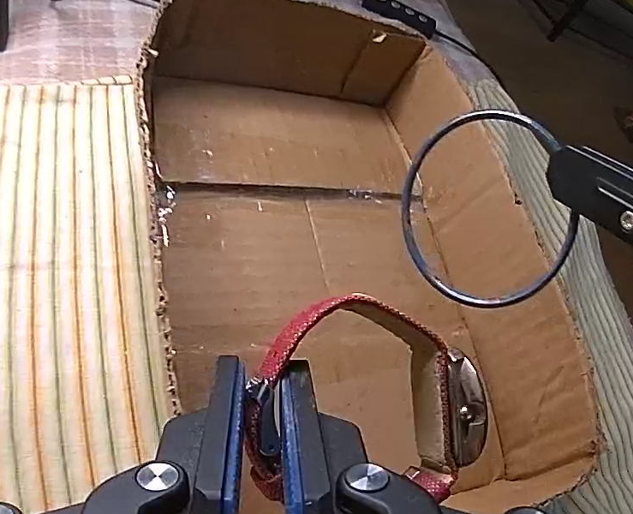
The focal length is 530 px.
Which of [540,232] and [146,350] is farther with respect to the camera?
[540,232]

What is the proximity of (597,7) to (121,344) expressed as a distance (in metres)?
2.521

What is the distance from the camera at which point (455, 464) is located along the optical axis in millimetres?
124

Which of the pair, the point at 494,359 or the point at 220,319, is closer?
the point at 220,319

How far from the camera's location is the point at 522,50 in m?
1.419

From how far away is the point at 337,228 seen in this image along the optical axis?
10.64 inches

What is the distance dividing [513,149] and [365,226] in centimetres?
17.7

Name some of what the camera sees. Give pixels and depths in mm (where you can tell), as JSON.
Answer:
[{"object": "open brown cardboard box", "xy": [343, 231], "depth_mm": 270}, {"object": "thin dark metal bangle", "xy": [492, 207]}, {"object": "red-strapped wristwatch", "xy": [458, 411], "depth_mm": 125}]

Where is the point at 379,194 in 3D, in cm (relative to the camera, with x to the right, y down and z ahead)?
(3.6, -3.5, 29.2)

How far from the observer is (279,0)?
260 mm

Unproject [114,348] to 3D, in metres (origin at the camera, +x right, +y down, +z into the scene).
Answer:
(-0.079, 0.037, 0.197)

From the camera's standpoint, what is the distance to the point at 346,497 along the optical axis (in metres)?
0.082

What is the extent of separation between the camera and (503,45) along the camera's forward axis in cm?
138.6

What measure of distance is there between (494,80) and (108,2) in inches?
12.74

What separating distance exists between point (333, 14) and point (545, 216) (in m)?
0.205

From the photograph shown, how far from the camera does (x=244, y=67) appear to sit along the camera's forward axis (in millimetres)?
287

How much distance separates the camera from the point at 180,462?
0.088m

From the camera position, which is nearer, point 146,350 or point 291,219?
point 146,350
